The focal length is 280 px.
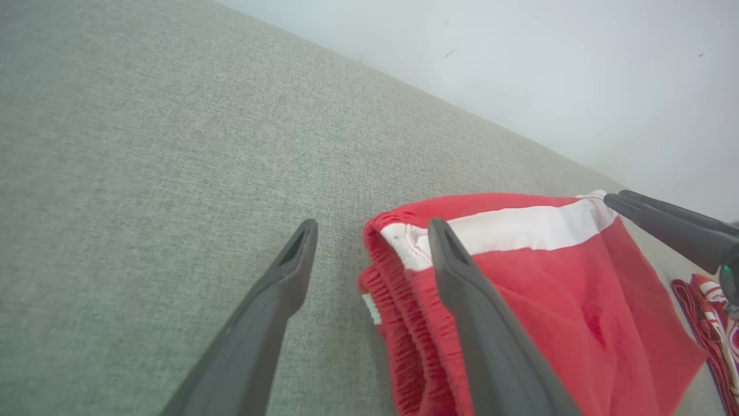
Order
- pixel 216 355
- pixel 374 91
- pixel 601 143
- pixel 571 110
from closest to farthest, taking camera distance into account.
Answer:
pixel 216 355 < pixel 374 91 < pixel 571 110 < pixel 601 143

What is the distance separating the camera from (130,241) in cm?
11.2

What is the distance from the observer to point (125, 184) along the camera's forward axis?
0.397 feet

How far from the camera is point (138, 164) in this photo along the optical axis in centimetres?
12.7

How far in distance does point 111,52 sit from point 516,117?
57.6 cm

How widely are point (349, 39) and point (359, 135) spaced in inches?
11.26

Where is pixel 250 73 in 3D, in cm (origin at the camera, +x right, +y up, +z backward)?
(-8.4, 10.2, -19.0)

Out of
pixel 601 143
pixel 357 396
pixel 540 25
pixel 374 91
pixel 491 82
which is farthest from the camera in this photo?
pixel 601 143

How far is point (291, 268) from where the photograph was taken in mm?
80

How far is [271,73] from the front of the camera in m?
0.200

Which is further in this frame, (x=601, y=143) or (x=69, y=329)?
(x=601, y=143)

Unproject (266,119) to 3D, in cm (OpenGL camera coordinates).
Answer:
(-6.6, 6.4, -17.4)

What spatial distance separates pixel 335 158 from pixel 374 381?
131 millimetres

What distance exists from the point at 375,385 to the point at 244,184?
0.121m

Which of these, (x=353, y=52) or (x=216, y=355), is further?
(x=353, y=52)

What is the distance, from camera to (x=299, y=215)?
0.151m

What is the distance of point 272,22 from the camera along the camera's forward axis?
0.380 meters

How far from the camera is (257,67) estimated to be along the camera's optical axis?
19.7 cm

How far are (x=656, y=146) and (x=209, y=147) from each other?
858 mm

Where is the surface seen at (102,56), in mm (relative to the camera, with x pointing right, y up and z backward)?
(-153, 93, -147)

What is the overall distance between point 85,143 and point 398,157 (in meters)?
0.180

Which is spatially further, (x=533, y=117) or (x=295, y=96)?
(x=533, y=117)

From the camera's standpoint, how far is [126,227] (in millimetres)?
114
